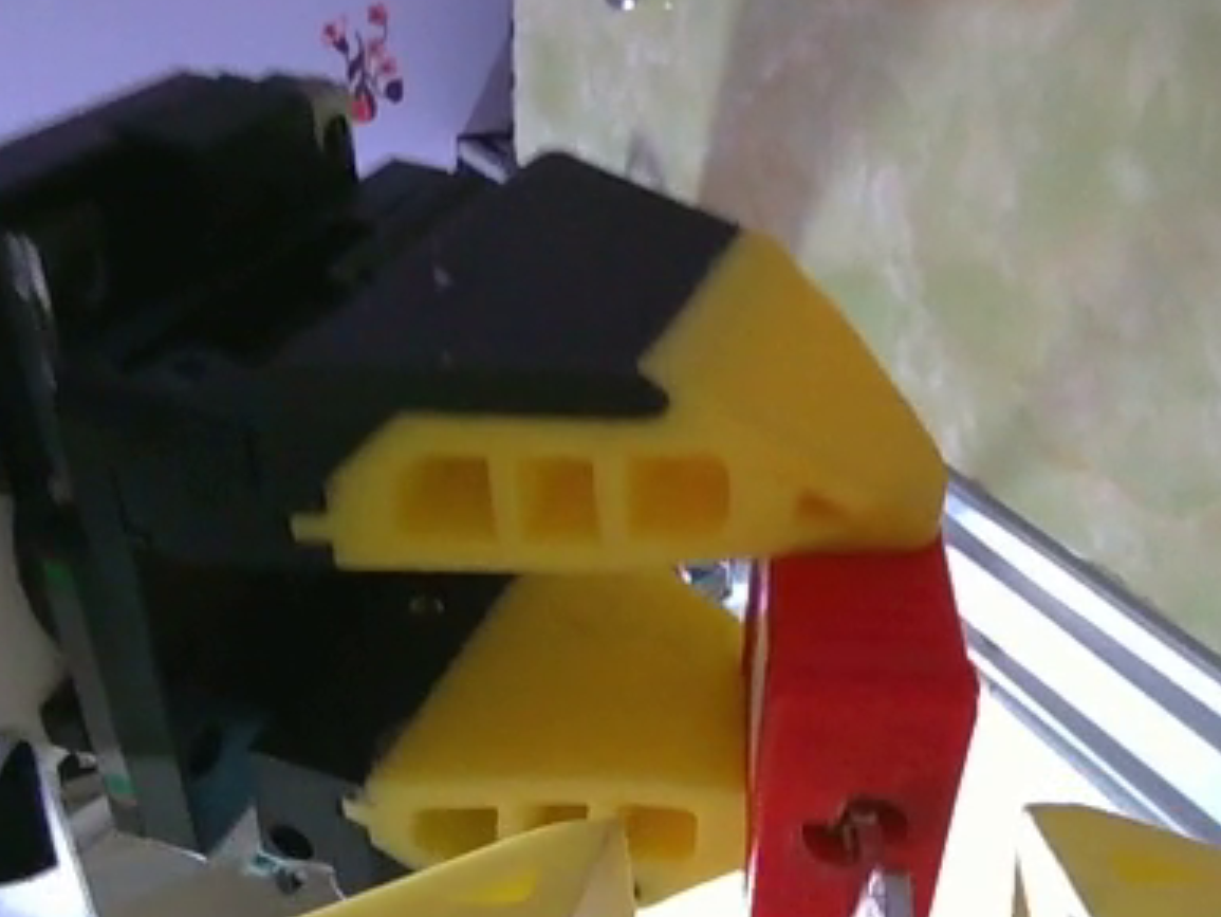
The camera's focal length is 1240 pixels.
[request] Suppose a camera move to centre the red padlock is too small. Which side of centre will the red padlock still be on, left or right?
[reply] right
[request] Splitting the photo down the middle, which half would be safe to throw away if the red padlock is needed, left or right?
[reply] left
